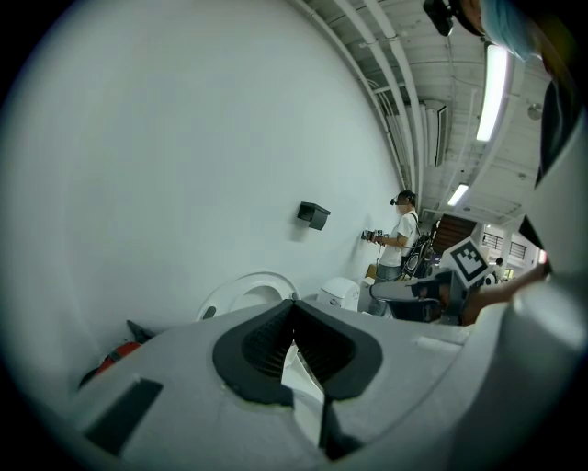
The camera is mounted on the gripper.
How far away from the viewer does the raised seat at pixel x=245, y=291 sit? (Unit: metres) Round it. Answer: 0.33 metres
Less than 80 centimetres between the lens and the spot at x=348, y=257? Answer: No
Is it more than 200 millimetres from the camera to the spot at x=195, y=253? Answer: Yes
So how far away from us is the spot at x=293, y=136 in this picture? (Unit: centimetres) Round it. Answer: 66 centimetres
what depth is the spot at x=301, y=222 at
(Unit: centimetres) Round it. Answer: 87 centimetres
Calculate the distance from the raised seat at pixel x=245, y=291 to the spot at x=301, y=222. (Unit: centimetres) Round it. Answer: 60 centimetres
